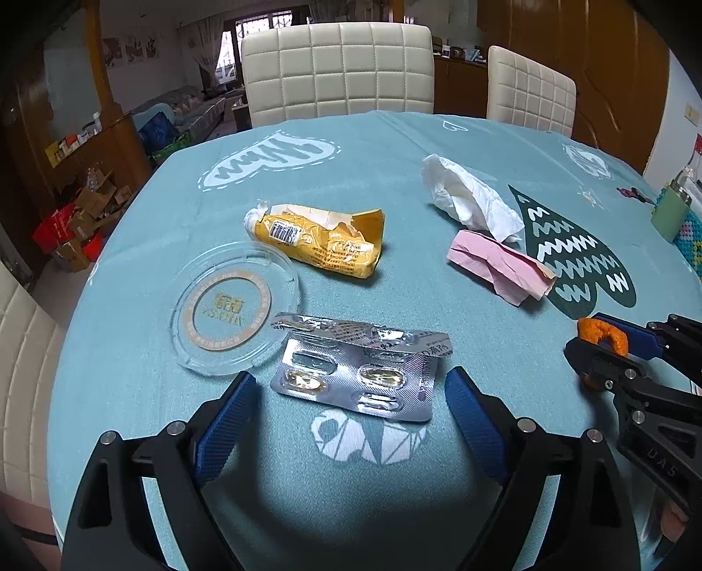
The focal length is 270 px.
**To check whether a tray fits between them, you run a ruler from the crushed yellow wrapper at (x=325, y=246) toward the white tissue at (x=469, y=197). Which way in the picture does it point, right or left?
A. left B. right**
B

**If the silver blister pack at (x=355, y=373) were nudged slightly to the left in the image, would the gap between it and the pink paper wad at (x=495, y=263) in the photo shrink?
A. yes B. no**
B

**A person stands opposite the camera, facing it. Is 'reach left from the crushed yellow wrapper at (x=325, y=246)' the right advice for getting the white tissue at (x=469, y=197)?
A. yes B. no**
A

**To drag the pink paper wad at (x=495, y=263) away from the silver blister pack at (x=355, y=373), should I pull it rightward in the picture?
A. yes B. no**
A

